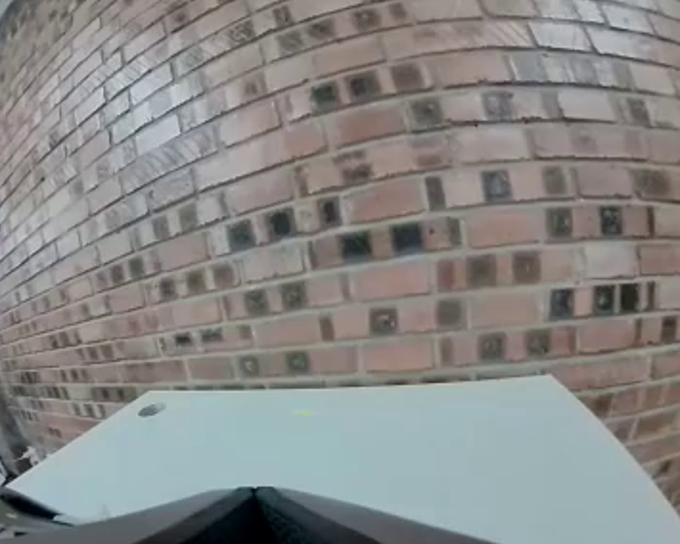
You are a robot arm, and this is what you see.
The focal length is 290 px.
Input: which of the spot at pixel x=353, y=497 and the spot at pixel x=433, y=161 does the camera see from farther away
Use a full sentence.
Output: Between the spot at pixel x=353, y=497 and the spot at pixel x=433, y=161, the more distant from the lens is the spot at pixel x=433, y=161.
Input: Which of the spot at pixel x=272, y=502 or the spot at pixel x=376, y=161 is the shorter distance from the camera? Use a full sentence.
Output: Of the two, the spot at pixel x=272, y=502 and the spot at pixel x=376, y=161, the one nearest the camera is the spot at pixel x=272, y=502.
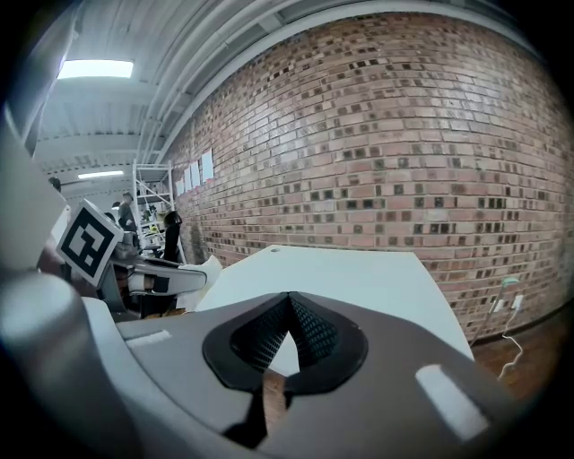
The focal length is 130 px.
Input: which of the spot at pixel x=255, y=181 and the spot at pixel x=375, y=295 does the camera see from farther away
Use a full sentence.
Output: Between the spot at pixel x=255, y=181 and the spot at pixel x=375, y=295, the more distant from the lens is the spot at pixel x=255, y=181.
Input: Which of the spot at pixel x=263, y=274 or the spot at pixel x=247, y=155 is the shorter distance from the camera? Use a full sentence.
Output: Of the two, the spot at pixel x=263, y=274 and the spot at pixel x=247, y=155, the one nearest the camera is the spot at pixel x=263, y=274.
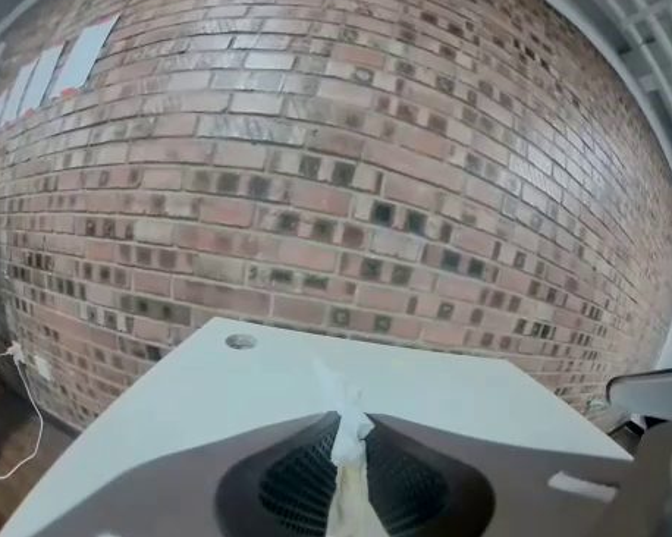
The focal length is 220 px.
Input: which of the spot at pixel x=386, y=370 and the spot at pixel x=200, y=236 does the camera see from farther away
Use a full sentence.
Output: Between the spot at pixel x=386, y=370 and the spot at pixel x=200, y=236, the more distant from the lens is the spot at pixel x=200, y=236.
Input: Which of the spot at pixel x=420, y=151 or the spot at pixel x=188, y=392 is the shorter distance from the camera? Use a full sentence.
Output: Of the two, the spot at pixel x=420, y=151 and the spot at pixel x=188, y=392, the one nearest the camera is the spot at pixel x=188, y=392.
